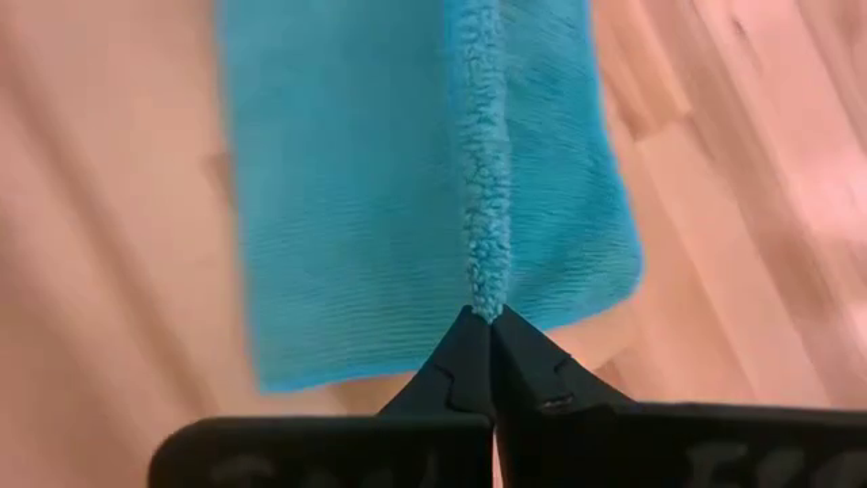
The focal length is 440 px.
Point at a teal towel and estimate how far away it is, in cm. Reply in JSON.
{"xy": [431, 197], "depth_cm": 16.2}
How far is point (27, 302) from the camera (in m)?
0.136
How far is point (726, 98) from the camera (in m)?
0.235
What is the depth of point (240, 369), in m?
0.152
